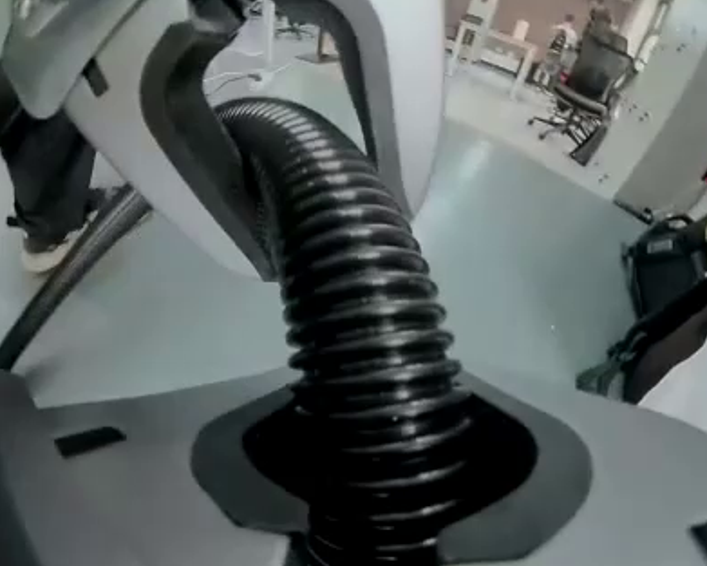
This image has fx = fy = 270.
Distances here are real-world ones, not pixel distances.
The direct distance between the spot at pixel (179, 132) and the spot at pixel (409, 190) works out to 9 cm.
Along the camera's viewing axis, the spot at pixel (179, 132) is 8 cm out.
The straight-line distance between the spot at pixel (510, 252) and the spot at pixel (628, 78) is 302 cm.
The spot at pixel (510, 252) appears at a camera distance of 55 cm.
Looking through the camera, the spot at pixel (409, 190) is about 10 cm away.
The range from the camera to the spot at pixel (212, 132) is 10 cm.
